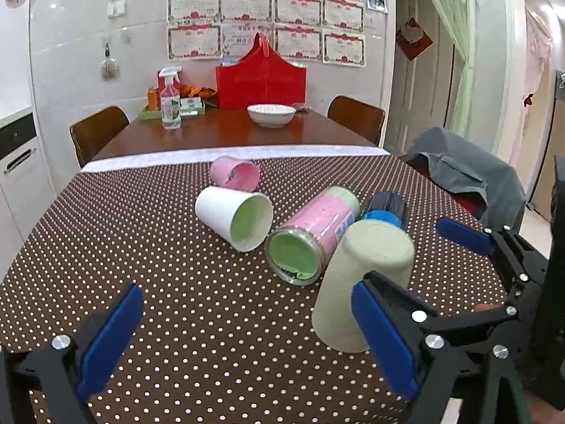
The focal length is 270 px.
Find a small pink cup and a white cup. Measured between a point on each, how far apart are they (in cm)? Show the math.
Small pink cup: at (230, 172), depth: about 43.2 cm
White cup: at (242, 216), depth: about 33.6 cm
Gap in the image plane: about 7.1 cm
Depth gap = 43.2 - 33.6 = 9.6 cm
Straight-line distance = sqrt(gap in the image plane^2 + depth gap^2) = sqrt(7.1^2 + 9.6^2) = 11.9 cm
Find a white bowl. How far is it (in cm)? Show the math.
Pixel: (266, 115)
Opposite edges: (249, 115), (294, 115)
Size in pixels = 294 - 249 = 45 px
Physical size: about 15.1 cm
Depth = focal length * physical size / size in pixels = 270 * 15.1 / 45 = 90.6 cm
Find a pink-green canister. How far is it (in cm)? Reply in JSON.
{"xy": [300, 248], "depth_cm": 27.7}
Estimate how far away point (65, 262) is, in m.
0.306
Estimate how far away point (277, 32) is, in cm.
119.3
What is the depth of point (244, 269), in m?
0.316
